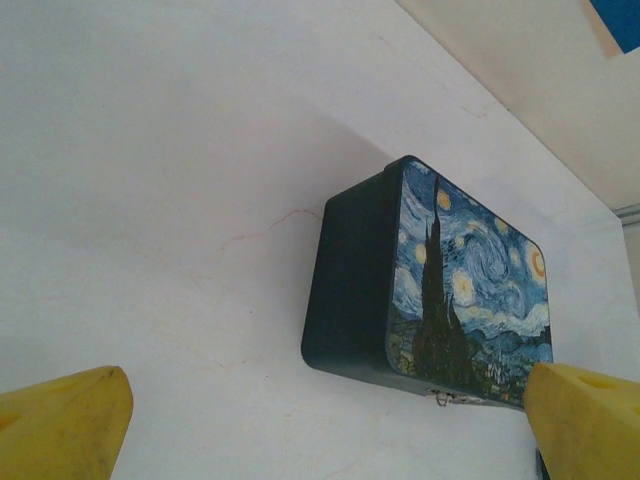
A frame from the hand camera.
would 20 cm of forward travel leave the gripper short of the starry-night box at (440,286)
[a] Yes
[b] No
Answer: b
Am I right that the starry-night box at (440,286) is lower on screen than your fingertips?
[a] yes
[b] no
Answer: b
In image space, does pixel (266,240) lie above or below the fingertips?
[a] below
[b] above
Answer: b
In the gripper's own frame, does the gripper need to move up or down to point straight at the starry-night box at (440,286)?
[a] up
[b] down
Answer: b
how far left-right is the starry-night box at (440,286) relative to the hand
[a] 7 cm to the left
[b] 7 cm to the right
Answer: b
